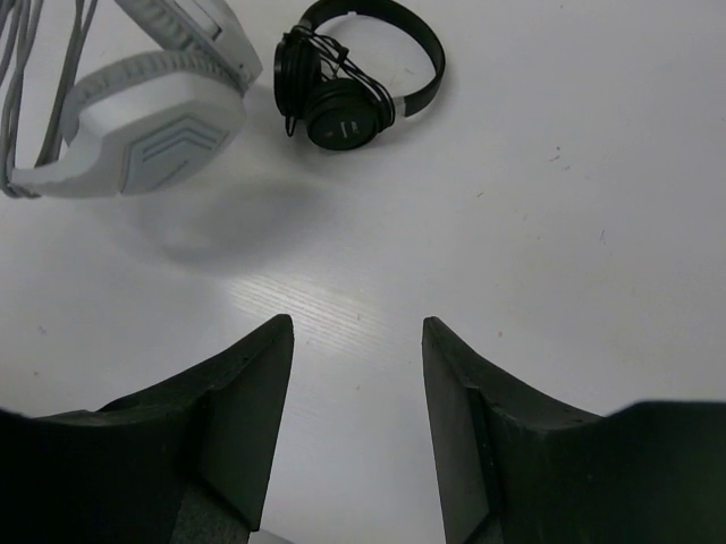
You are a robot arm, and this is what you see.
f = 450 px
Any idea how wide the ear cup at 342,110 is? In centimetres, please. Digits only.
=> 6.5
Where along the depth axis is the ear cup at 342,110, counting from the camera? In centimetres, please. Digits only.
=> 38.8
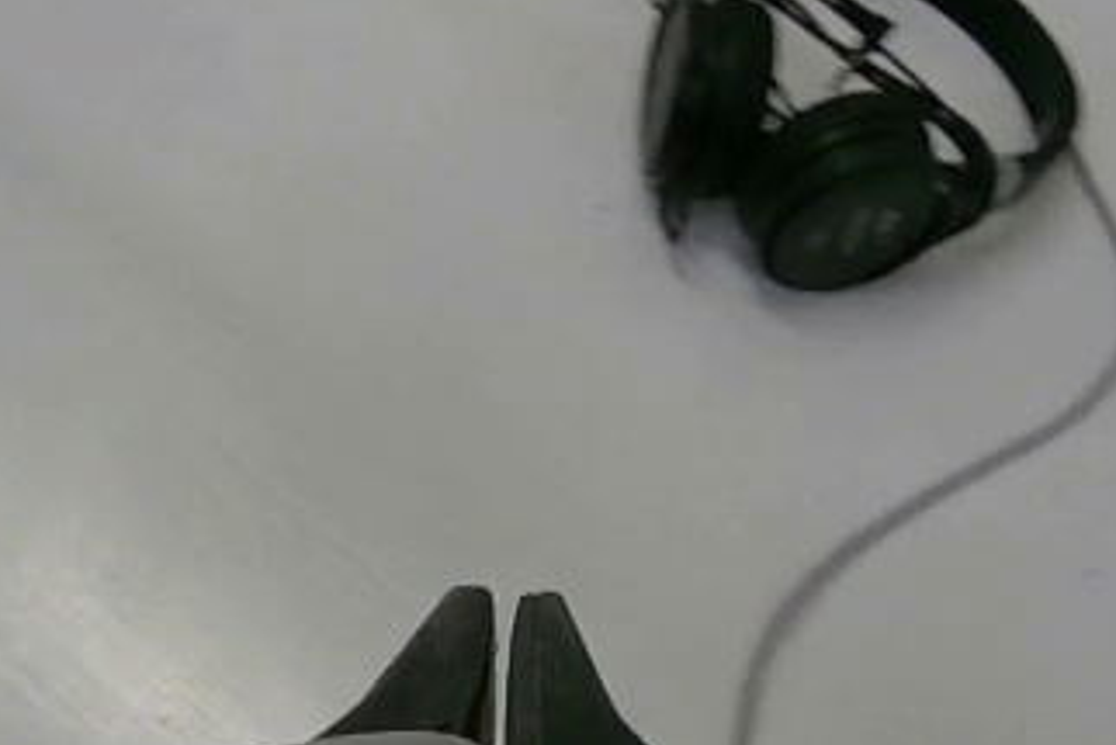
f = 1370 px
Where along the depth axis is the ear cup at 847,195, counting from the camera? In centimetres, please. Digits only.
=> 42.5
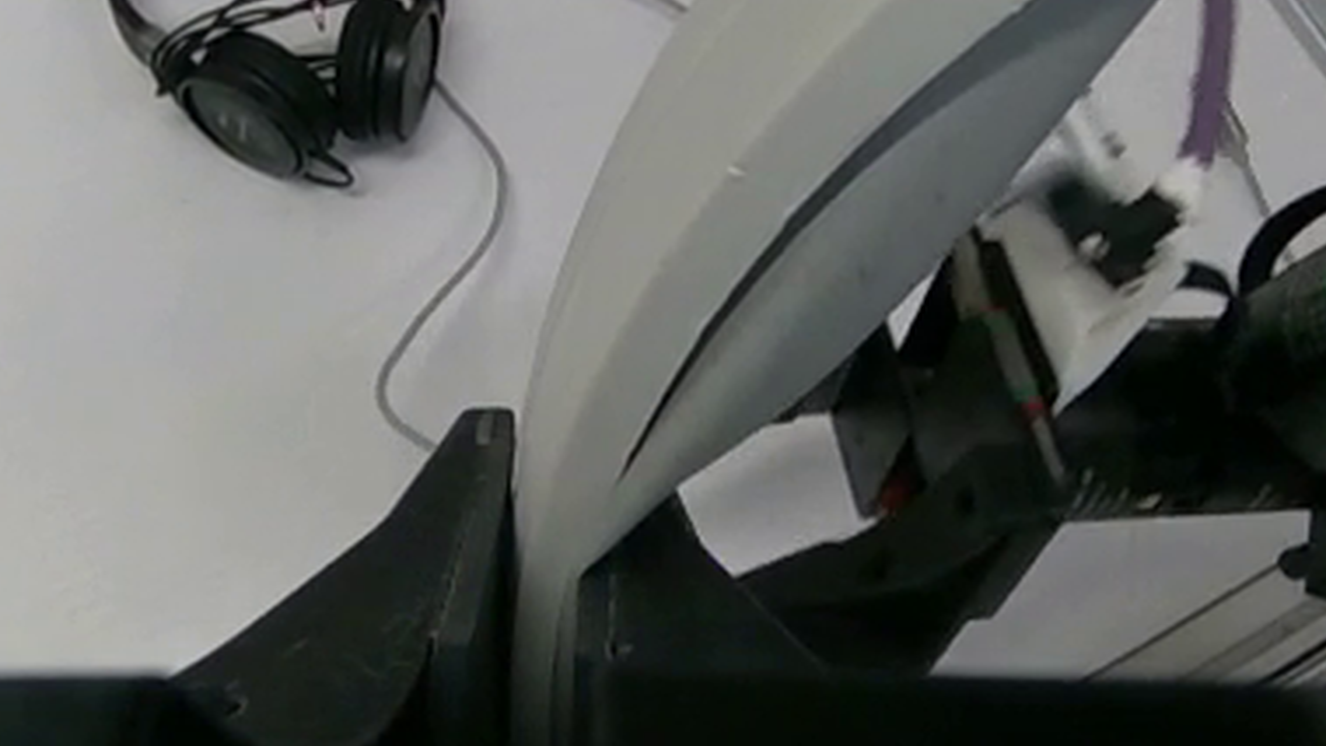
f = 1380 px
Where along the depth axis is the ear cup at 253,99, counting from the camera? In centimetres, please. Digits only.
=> 59.4
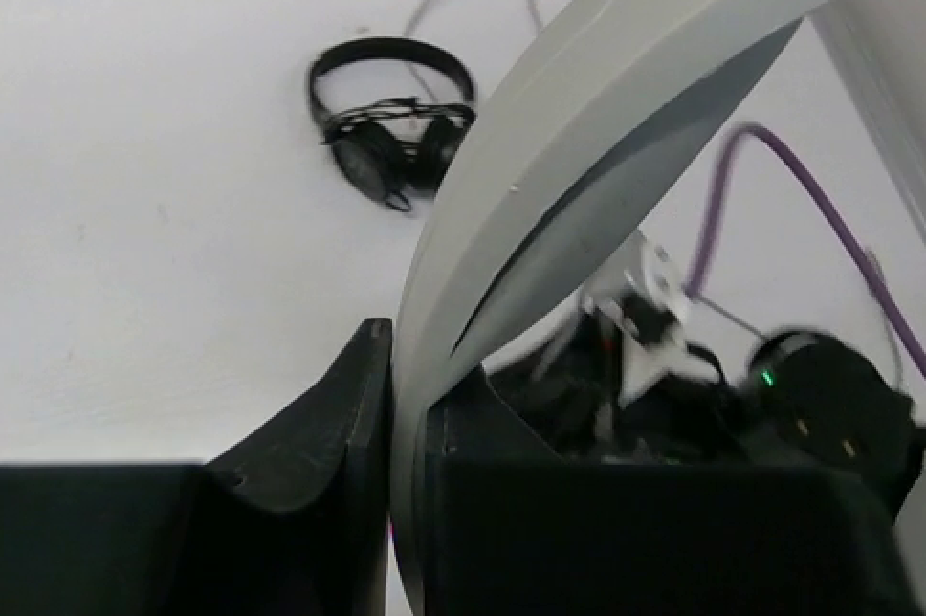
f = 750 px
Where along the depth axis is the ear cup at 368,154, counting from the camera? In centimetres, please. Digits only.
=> 62.1
